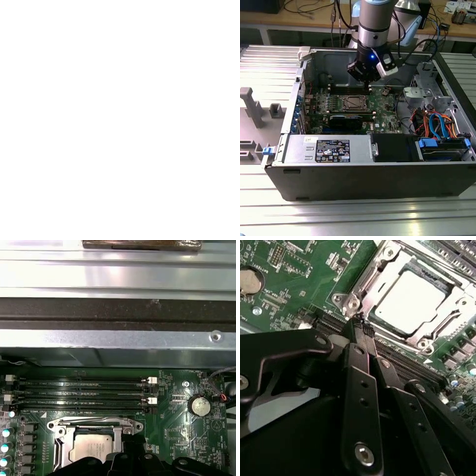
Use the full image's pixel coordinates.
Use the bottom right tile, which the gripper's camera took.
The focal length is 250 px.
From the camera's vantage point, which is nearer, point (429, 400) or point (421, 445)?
point (421, 445)

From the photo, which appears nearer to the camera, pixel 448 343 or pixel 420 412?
pixel 420 412

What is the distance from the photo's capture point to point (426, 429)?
86 mm

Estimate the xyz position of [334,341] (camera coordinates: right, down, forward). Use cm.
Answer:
(-1.2, -0.9, 12.7)

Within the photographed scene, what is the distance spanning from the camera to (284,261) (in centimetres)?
17.7

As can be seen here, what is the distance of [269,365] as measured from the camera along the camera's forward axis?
0.281ft

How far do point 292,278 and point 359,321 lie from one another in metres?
0.069

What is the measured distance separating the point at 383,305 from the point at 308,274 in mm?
62

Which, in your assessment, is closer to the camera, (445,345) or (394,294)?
(394,294)

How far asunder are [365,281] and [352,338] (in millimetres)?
59

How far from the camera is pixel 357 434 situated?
0.227 ft

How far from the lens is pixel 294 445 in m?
0.066

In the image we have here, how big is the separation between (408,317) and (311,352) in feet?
0.381

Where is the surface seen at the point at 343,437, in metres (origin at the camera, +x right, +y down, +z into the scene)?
(-0.004, 0.021, 0.066)

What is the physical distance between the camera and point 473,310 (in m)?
0.200

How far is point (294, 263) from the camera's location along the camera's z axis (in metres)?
0.178

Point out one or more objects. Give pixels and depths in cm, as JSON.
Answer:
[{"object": "cpu cover", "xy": [390, 254], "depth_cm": 16.8}, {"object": "coin battery", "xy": [247, 280], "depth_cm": 17.9}]

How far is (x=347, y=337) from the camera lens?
0.149 m
